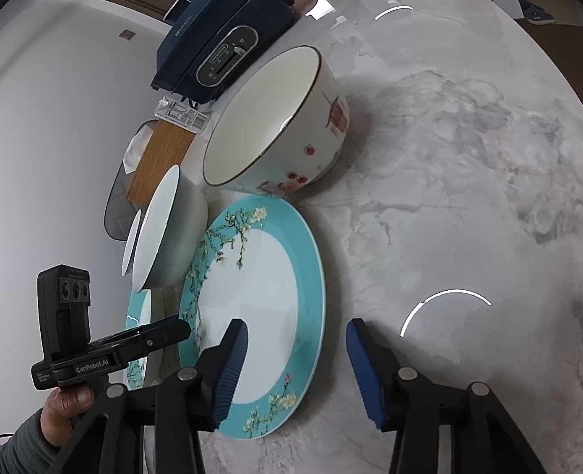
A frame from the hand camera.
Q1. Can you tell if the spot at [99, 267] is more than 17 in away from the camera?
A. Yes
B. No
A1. A

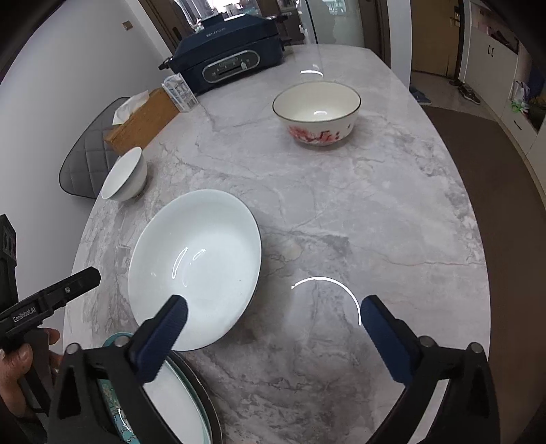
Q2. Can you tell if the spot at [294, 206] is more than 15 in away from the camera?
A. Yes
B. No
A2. B

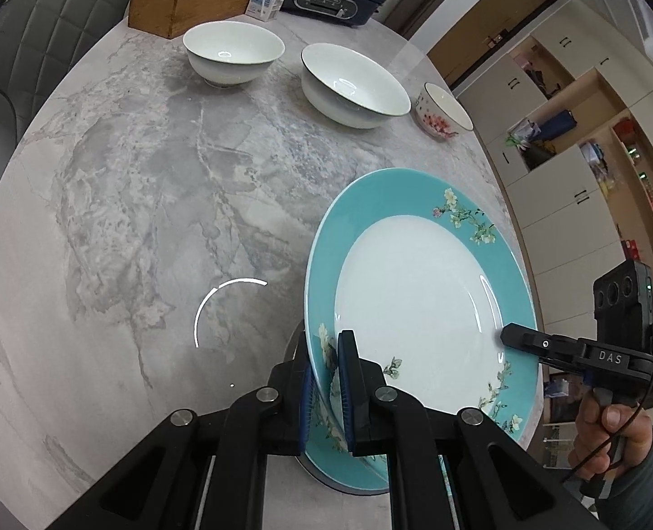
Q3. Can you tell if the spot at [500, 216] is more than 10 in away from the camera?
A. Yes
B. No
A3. A

